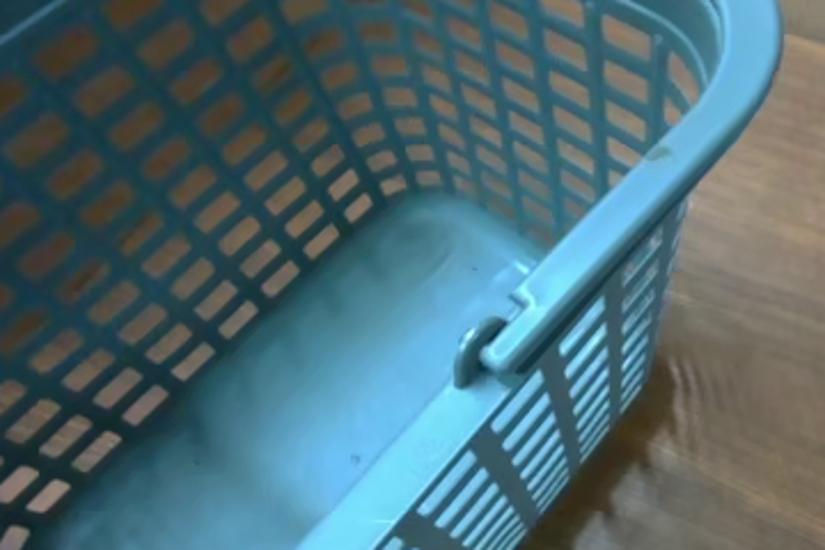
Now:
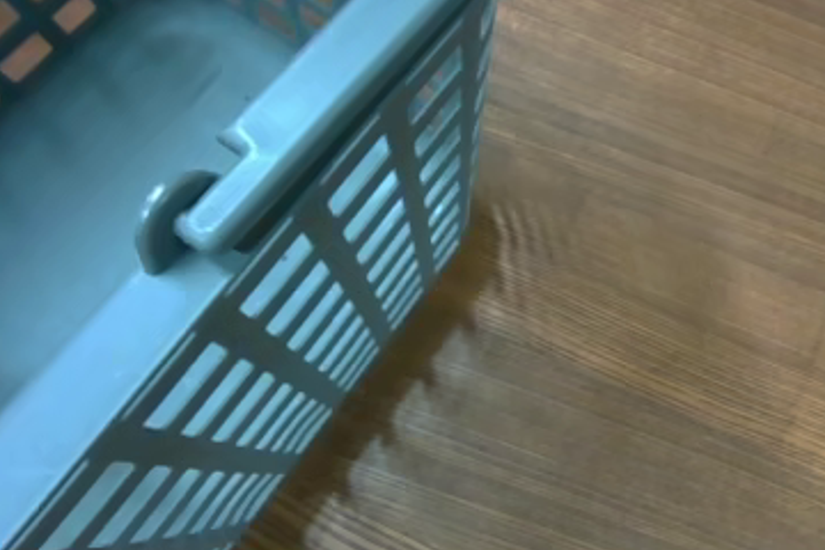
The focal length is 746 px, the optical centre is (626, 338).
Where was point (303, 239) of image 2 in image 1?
[539, 373]
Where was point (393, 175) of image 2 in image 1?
[604, 327]
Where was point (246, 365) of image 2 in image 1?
[484, 473]
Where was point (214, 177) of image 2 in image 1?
[505, 322]
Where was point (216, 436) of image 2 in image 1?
[452, 532]
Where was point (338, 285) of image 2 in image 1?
[553, 414]
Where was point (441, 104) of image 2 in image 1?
[643, 272]
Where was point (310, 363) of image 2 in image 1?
[523, 480]
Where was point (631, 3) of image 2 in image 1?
[794, 183]
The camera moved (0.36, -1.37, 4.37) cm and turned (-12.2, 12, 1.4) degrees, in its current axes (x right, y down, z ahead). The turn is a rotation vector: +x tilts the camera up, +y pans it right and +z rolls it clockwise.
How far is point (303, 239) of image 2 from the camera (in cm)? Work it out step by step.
Same point in image 1: (539, 373)
Lens distortion: small
Without the rotation = (539, 373) rotated by (12.2, -12, -1.4) degrees = (370, 214)
Parallax in x = 370 - 303 = 67 px
Pixels from centre = 370 - 626 = -256 px
Depth = (focal length × move right - pixels from centre × move ahead) / parallax = (746 × 0.36 - (-256) × 4.37) / 67 = (268.56 - (-1118.72)) / 67 = 1387.28 / 67 = 20.7 cm
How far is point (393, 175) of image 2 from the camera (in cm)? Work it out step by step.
Same point in image 1: (604, 327)
Lens distortion: small
Without the rotation = (604, 327) rotated by (12.2, -12, -1.4) degrees = (439, 164)
Parallax in x = 439 - 393 = 46 px
Pixels from centre = 439 - 626 = -187 px
Depth = (focal length × move right - pixels from centre × move ahead) / parallax = (746 × 0.36 - (-187) × 4.37) / 46 = (268.56 - (-817.19)) / 46 = 1085.75 / 46 = 23.6 cm
